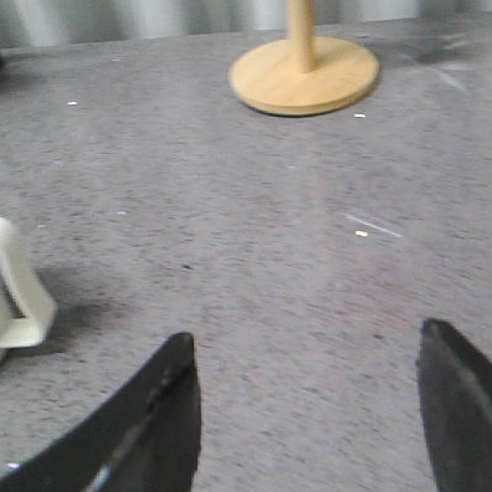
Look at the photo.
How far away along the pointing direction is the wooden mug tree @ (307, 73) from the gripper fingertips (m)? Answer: Approx. 0.423 m.
